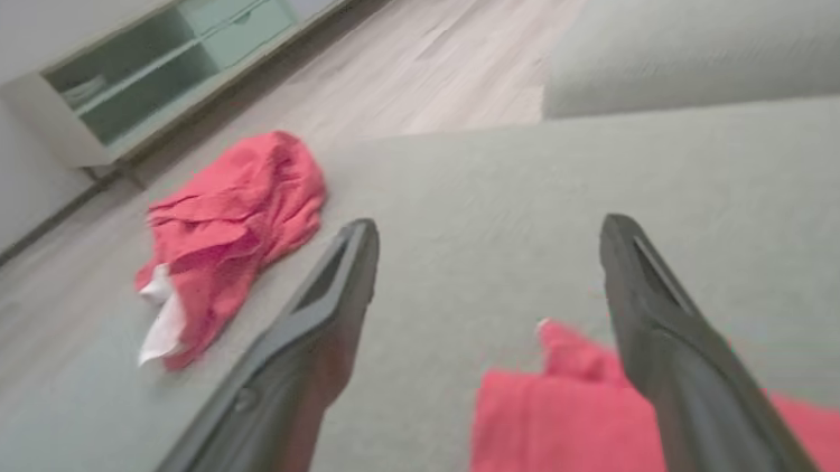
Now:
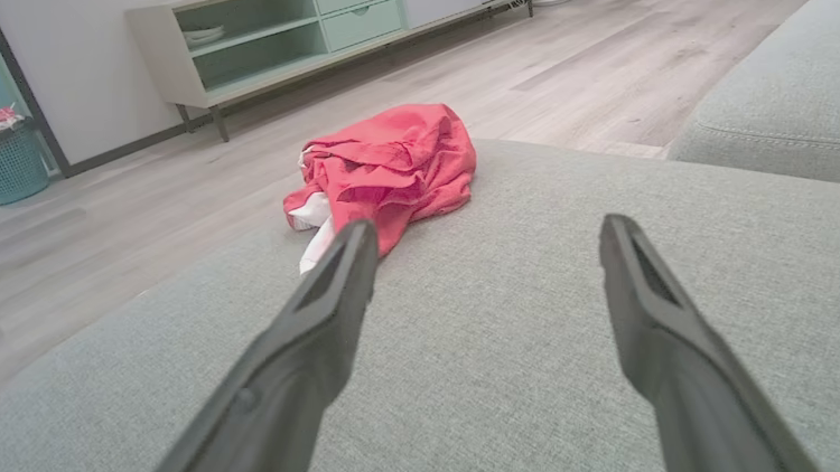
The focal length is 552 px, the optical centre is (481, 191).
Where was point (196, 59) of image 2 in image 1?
[84, 117]
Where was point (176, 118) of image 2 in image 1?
[85, 180]
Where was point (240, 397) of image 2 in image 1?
on the gripper
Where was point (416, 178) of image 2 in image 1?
[248, 225]
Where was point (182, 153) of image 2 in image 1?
[103, 215]
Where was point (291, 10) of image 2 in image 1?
[170, 38]
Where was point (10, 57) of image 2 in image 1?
out of view
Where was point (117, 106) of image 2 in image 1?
[19, 187]
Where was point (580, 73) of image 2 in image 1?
[479, 24]
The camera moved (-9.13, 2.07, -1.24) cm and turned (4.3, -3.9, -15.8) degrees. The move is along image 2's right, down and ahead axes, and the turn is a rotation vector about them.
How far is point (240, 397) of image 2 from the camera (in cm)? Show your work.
Match in image 1: it moves with the camera, so can't triangulate
Depth ~ 6.9 cm
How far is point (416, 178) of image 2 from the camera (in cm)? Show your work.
Match in image 1: (248, 225)
Lens distortion: small
Corrected for the turn = (248, 225) rotated by (-4.3, 3.9, 15.8) degrees = (284, 206)
Parallax in x = 284 - 416 = -132 px
Pixels from centre = 284 - 481 = -197 px
Depth = (focal length * move right - pixels from centre * move ahead) / parallax = (552 * (-9.13) - (-197) * (-1.24)) / (-132) = (-5039.76 - 244.28) / (-132) = -5284.04 / (-132) = 40.0 cm
